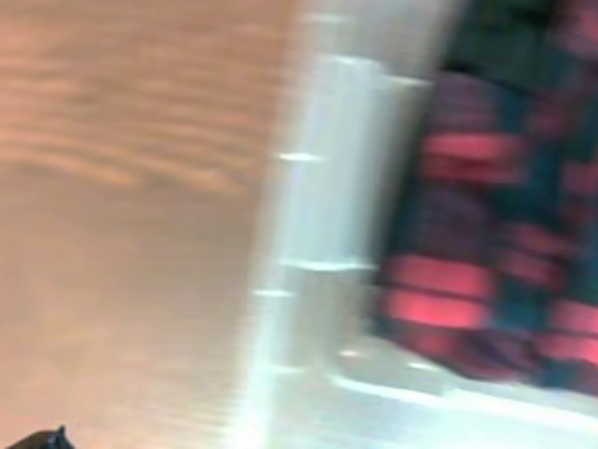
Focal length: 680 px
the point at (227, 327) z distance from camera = 39.6 cm.
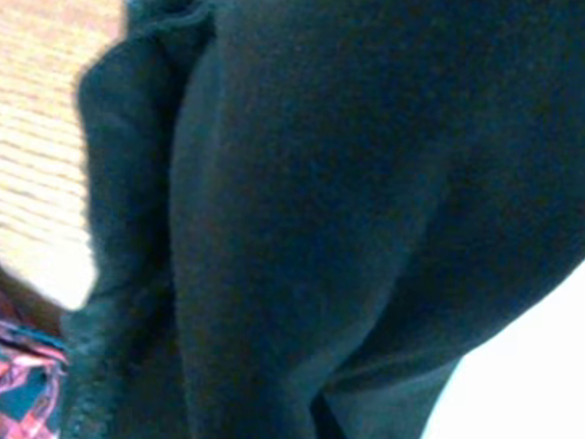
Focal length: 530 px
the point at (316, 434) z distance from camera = 7.4 cm.
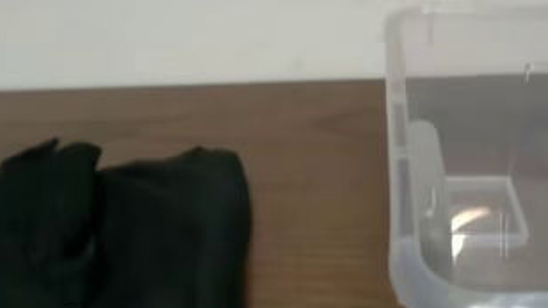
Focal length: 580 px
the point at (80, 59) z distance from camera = 66.3 cm.
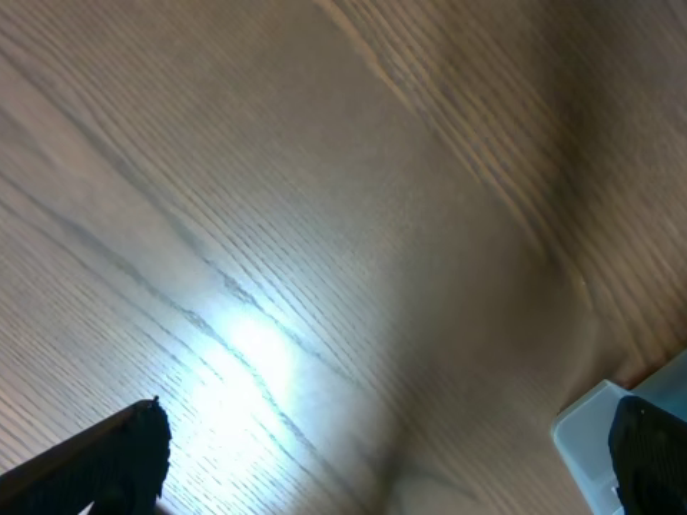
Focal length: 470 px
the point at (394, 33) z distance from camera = 34.3 cm.
